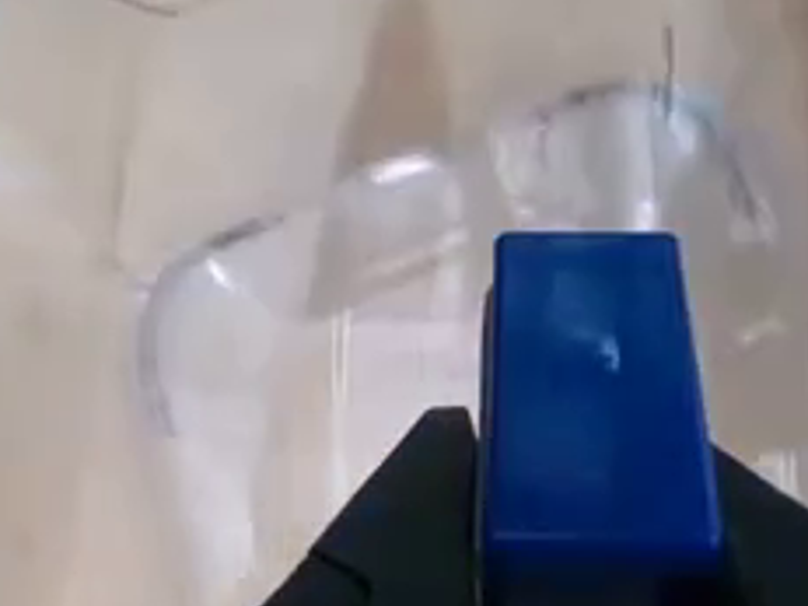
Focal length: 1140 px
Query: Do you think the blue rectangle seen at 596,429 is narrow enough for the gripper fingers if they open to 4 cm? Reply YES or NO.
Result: YES
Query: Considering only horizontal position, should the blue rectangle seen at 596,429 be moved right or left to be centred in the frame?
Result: left
